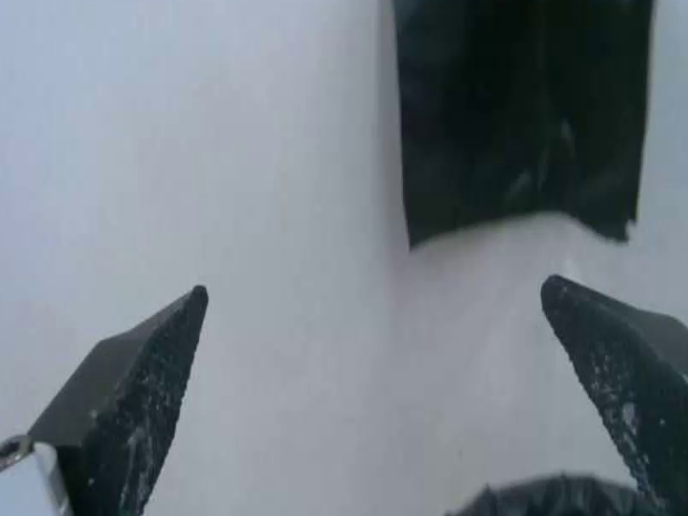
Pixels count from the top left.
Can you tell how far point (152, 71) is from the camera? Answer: About 18.1 inches.
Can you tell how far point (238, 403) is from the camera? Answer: About 21.8 inches.
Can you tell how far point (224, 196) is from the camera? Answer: About 19.3 inches.
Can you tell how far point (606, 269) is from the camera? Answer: About 20.6 inches.
